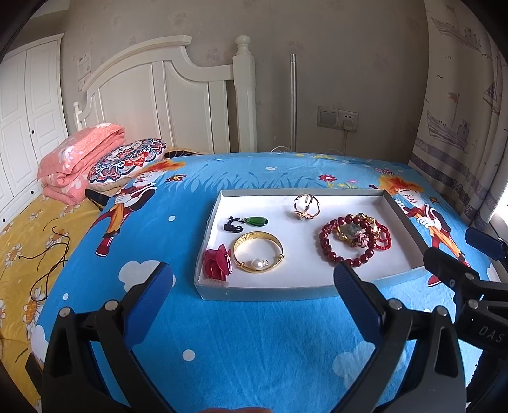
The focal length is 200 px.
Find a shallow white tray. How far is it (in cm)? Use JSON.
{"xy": [304, 274], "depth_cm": 21.3}
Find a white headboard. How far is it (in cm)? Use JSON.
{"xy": [149, 89], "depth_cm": 78.2}
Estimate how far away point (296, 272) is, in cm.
21.6
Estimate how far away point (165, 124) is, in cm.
88.4
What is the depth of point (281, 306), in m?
0.185
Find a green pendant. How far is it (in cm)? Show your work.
Position in the image: (256, 221)
Edge pixels: (245, 221), (268, 221)
Span in the image = 268 - 245 = 23 px
Physical span ≈ 3.3 cm
Distance = focal length · physical span / span in the image = 200 · 3.3 / 23 = 28.7 cm
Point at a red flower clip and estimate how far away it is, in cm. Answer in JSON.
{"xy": [216, 260], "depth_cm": 18.8}
